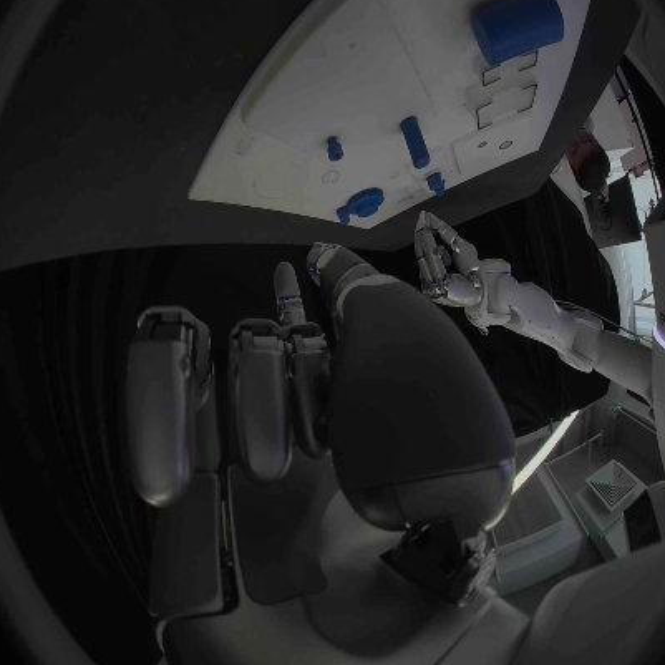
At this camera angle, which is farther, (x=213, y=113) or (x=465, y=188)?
(x=465, y=188)

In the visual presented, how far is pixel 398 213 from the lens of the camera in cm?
43.2

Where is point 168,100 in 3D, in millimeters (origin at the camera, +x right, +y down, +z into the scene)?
(-109, -116, 88)

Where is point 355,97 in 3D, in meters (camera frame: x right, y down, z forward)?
(0.015, -0.132, 0.120)

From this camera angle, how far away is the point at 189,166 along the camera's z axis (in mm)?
152

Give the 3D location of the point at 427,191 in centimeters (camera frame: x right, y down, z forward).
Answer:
(17.1, -20.2, 34.7)

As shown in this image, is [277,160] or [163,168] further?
[277,160]

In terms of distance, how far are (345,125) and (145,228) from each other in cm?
23.8

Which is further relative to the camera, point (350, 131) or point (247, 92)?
point (350, 131)

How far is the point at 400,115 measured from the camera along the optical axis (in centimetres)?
14.6

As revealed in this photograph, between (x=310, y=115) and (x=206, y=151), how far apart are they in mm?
95

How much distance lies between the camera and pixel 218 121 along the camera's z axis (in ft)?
0.406

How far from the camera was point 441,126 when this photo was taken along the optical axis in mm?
183

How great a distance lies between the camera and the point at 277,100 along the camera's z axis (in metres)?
0.107

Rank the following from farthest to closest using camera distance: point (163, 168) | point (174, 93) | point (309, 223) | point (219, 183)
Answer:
point (309, 223), point (219, 183), point (163, 168), point (174, 93)

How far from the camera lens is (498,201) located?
51.7cm

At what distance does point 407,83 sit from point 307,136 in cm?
8.4

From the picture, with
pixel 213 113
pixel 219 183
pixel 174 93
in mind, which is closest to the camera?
pixel 174 93

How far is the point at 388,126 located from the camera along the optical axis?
0.518ft

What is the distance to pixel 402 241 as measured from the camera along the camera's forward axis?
28.03 inches

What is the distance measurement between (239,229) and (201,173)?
0.142 metres

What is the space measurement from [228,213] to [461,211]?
612 mm

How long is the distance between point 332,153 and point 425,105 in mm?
88
